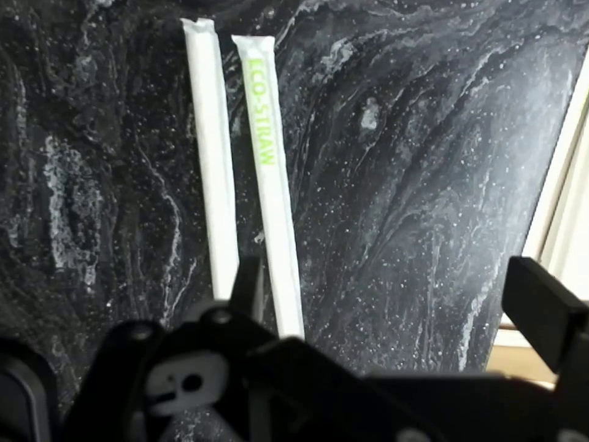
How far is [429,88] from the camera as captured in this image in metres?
0.244

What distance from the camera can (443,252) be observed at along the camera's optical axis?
0.891ft

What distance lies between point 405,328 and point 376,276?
41 millimetres

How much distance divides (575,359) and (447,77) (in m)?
0.185

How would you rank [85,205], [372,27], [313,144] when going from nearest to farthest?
1. [372,27]
2. [313,144]
3. [85,205]

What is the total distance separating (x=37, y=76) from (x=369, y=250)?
8.64 inches

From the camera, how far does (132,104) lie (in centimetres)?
26.1

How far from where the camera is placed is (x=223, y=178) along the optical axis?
0.854 feet

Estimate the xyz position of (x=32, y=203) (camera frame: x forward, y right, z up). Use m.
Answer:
(0.286, -0.166, 0.011)

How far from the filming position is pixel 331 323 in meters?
0.293

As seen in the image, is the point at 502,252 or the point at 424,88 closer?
the point at 424,88

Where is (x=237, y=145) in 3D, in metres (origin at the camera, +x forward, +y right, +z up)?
(0.263, -0.033, 0.044)

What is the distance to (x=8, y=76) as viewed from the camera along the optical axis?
263 mm

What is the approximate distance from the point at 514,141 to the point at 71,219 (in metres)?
0.270

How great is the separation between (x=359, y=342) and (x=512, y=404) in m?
0.213

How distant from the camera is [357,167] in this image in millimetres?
261

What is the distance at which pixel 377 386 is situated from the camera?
0.087m

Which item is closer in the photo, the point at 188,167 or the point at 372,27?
the point at 372,27

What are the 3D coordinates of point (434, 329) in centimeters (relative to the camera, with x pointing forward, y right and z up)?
(28.8, 9.0, -6.9)

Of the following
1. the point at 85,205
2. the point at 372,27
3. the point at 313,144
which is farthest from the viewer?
the point at 85,205

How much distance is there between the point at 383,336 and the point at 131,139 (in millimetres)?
199

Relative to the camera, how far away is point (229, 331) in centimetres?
10.9
